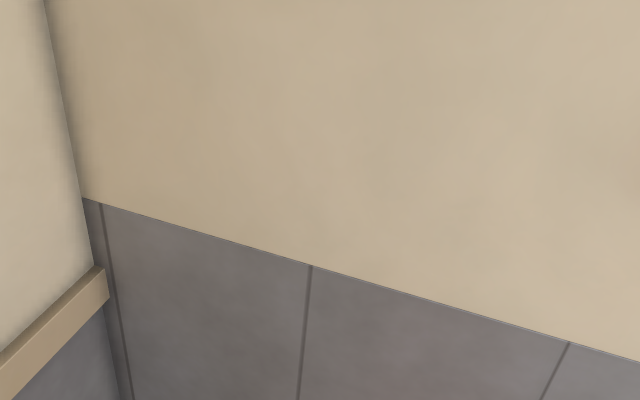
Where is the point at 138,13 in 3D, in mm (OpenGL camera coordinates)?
(-186, 191, -569)

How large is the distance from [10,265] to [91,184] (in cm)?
13.8

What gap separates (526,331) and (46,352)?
1.979 feet

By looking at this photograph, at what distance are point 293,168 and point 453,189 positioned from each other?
0.17 meters

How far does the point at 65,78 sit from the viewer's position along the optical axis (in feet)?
2.12

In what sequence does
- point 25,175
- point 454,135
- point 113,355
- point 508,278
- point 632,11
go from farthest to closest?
1. point 113,355
2. point 25,175
3. point 508,278
4. point 454,135
5. point 632,11

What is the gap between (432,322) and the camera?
654 millimetres

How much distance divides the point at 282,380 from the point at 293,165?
0.36 metres

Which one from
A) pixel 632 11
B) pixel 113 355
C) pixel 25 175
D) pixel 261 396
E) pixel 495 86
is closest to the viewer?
pixel 632 11

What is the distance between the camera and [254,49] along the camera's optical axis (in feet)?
1.79

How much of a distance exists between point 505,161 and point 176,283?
0.48 metres

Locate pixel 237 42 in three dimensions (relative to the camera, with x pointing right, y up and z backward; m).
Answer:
(-0.082, 0.156, -0.549)

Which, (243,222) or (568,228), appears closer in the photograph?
(568,228)

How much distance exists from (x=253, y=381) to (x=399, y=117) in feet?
1.62

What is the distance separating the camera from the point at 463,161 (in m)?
0.54

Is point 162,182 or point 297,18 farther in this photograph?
point 162,182

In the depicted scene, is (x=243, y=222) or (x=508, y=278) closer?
(x=508, y=278)

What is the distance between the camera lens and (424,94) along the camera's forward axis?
0.51m

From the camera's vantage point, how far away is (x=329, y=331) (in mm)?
721

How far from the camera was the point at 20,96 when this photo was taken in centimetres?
60.3

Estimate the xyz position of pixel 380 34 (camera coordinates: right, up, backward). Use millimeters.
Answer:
(54, 149, -497)

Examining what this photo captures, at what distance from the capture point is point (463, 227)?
1.879 ft

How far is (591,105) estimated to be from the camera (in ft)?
1.54
